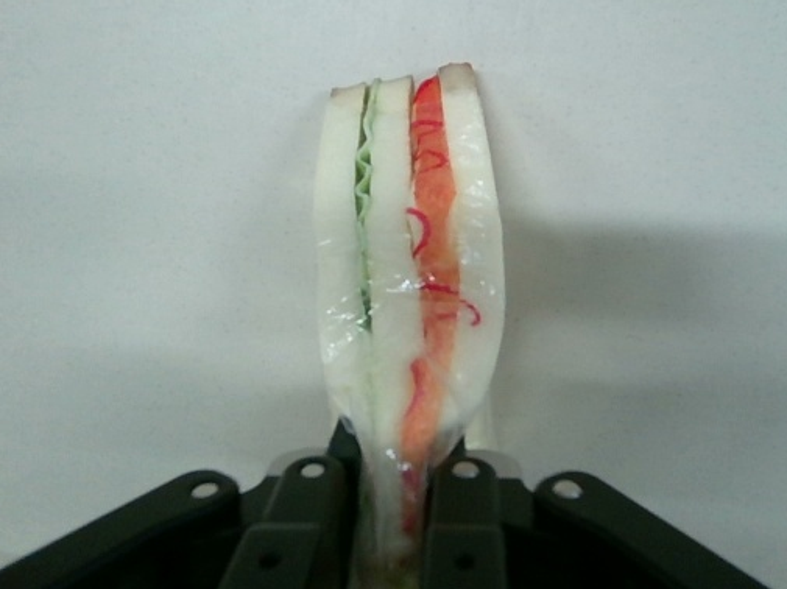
Prompt: Width of the sandwich please. I need it in cm. Leave out the unit.
Response: 4.5

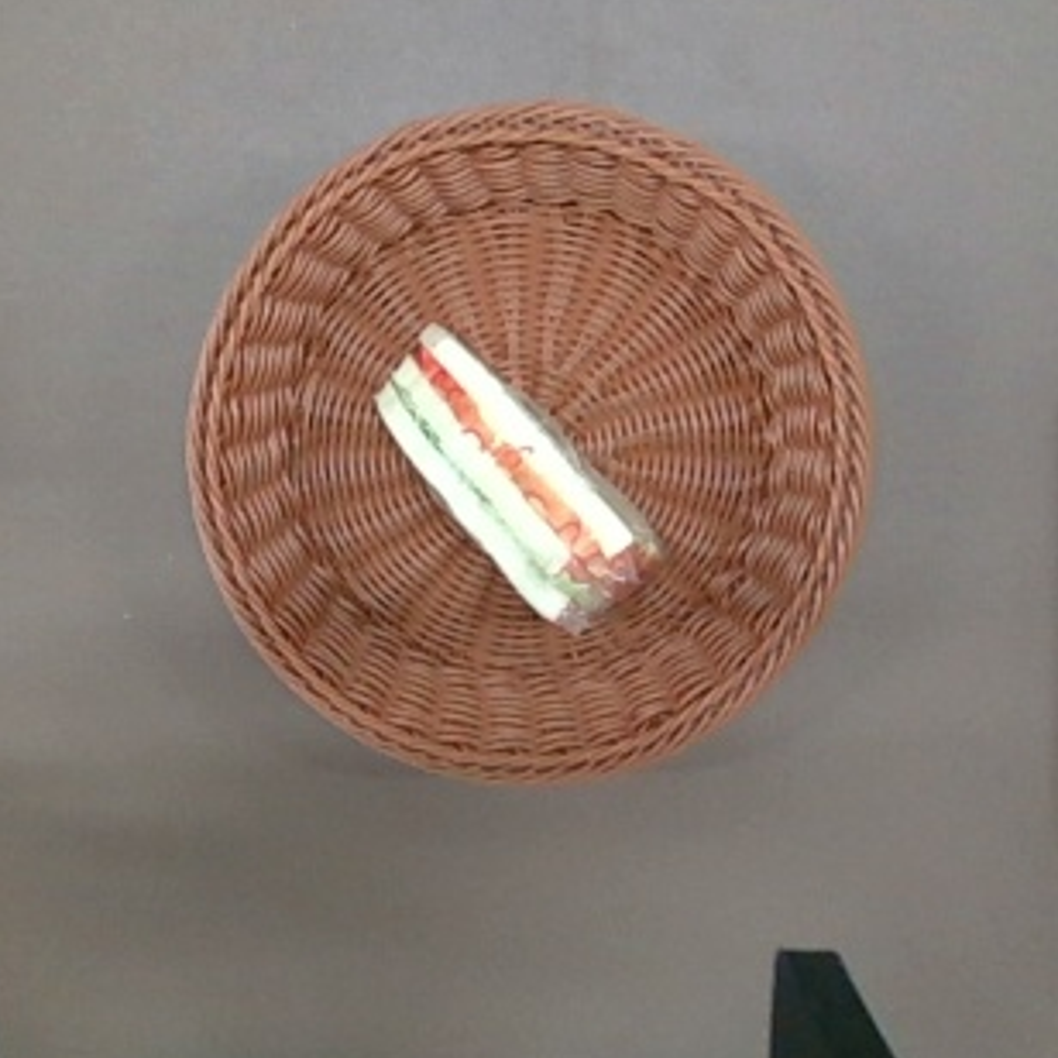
Prompt: Width of the basket please. I need it in cm. Leave out the unit.
Response: 29.3

